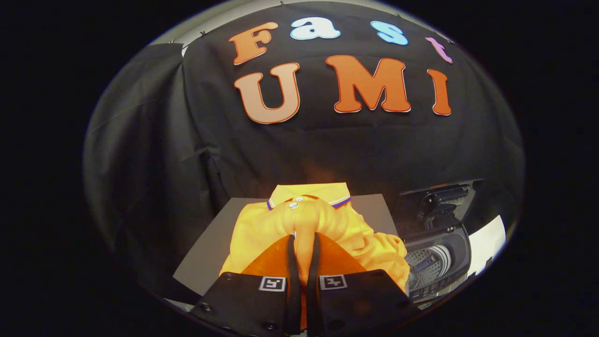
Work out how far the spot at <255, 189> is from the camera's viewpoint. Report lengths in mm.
860 mm.

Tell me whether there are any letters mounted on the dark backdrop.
Yes, there are.

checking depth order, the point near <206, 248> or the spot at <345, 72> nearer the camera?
The point near <206, 248>.

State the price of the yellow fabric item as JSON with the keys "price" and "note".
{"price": null, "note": "The price can't be determined from the photo."}

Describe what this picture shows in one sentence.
A fisheye view from a gripper with two marker-tagged fingers shows a crumpled yellow-orange cloth on a grey surface, in front of a black backdrop with colourful letters spelling "Fast UMI".

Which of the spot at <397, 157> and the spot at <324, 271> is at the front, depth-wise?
The spot at <324, 271>.

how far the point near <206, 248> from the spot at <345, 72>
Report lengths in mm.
921 mm.

